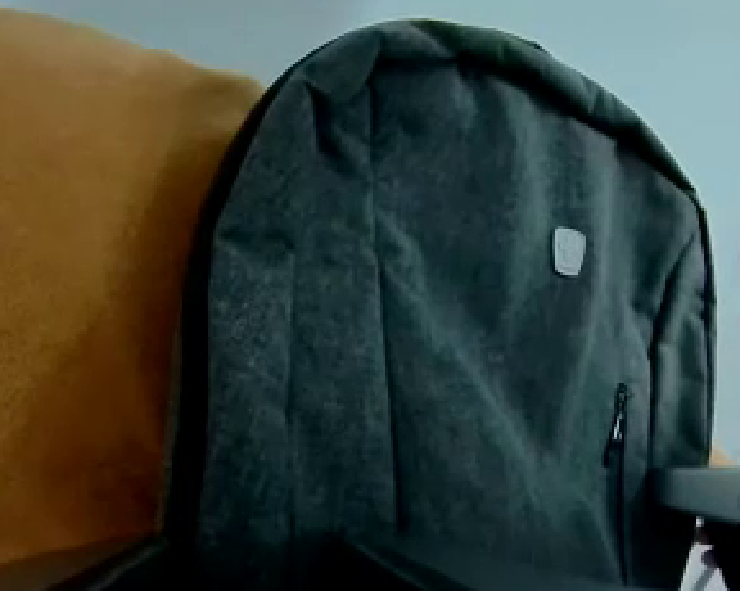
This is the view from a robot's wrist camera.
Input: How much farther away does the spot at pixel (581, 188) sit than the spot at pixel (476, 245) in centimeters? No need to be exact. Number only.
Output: 3
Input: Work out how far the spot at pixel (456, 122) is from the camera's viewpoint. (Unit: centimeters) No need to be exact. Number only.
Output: 15
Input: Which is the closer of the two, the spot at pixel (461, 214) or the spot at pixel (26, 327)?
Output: spot at pixel (26, 327)
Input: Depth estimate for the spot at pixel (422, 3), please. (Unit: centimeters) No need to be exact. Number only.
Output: 32
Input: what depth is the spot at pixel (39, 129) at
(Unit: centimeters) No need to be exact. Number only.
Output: 9
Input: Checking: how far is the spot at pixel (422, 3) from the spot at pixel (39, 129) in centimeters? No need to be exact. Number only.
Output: 34
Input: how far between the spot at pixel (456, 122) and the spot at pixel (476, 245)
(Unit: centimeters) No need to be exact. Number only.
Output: 5
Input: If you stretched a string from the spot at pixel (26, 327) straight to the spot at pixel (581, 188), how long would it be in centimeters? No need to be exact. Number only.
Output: 22
